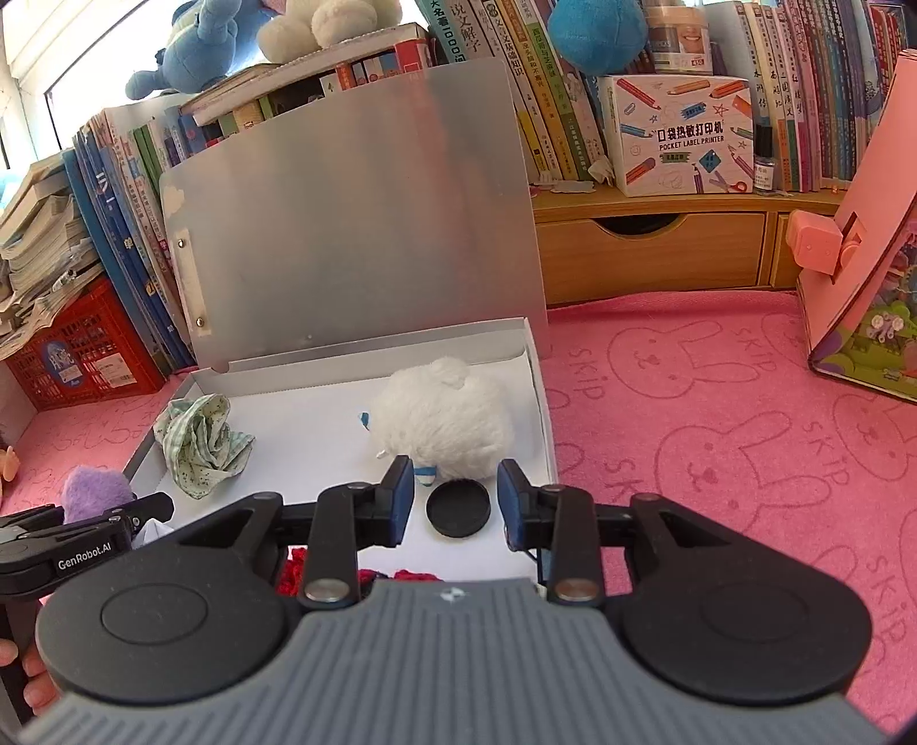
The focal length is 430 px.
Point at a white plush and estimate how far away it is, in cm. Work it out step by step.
Location: (445, 419)
Endpoints: (367, 425), (511, 417)
Size in pixels = √((511 − 367)² + (425 − 417)²) = 144 px
Actual size ≈ 8.2 cm
Depth = focal length × actual size / size in pixels = 430 × 8.2 / 144 = 24.5 cm
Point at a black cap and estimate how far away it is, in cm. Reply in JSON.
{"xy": [459, 508], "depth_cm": 21.3}
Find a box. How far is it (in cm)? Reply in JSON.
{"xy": [321, 424], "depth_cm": 29.2}
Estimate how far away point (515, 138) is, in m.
0.26
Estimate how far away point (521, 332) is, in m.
0.29
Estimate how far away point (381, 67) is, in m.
0.26
